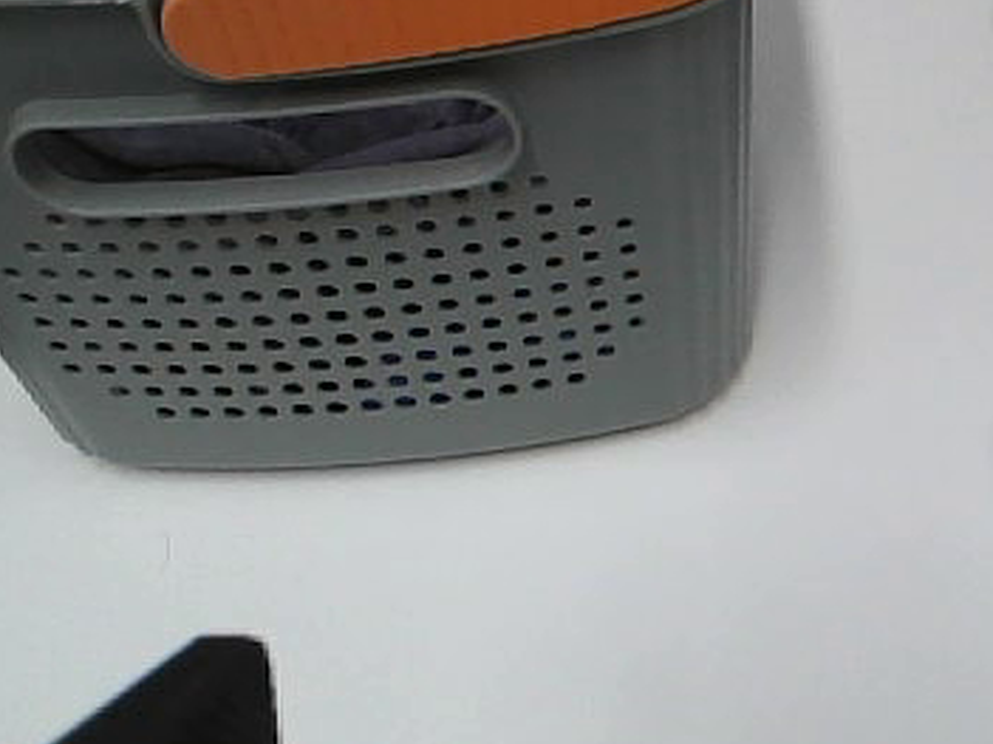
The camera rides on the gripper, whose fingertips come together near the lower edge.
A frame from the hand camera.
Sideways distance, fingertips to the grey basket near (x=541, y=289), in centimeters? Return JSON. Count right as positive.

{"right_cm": -4.1}

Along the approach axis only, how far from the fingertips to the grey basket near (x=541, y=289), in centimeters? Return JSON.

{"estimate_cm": 26.9}

